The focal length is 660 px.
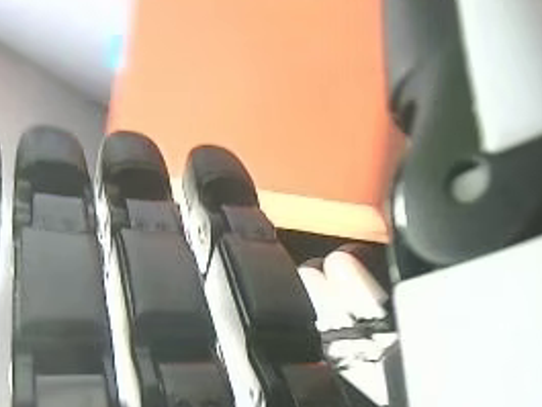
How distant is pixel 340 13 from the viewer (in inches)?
9.23

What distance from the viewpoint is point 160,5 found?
0.835 feet

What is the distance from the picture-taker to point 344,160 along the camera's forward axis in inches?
8.61

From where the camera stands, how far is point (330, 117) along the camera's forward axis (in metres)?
0.225

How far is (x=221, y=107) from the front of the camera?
0.776 feet

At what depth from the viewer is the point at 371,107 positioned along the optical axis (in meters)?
0.223

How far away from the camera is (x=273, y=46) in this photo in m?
0.238

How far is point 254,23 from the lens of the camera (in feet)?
0.794
